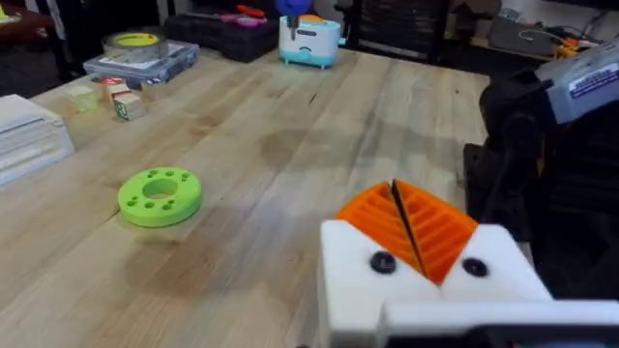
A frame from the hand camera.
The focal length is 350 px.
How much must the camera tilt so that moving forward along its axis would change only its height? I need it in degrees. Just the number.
54
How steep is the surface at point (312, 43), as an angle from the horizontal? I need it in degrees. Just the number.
85
